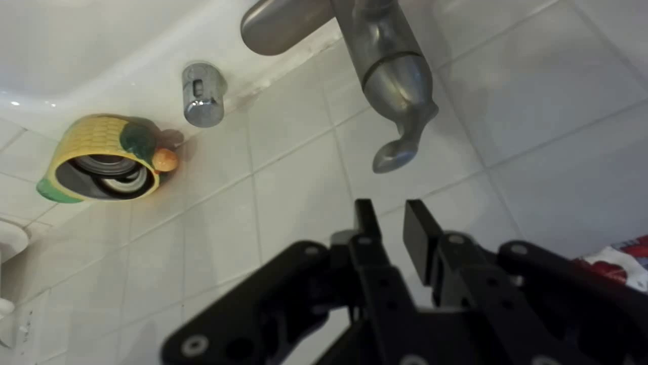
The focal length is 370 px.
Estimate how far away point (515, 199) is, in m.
0.266
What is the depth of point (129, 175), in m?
0.497
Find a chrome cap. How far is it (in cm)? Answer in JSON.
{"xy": [203, 96], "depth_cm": 40.0}
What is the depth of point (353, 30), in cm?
29.1
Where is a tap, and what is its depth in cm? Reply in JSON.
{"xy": [381, 55], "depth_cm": 26.8}
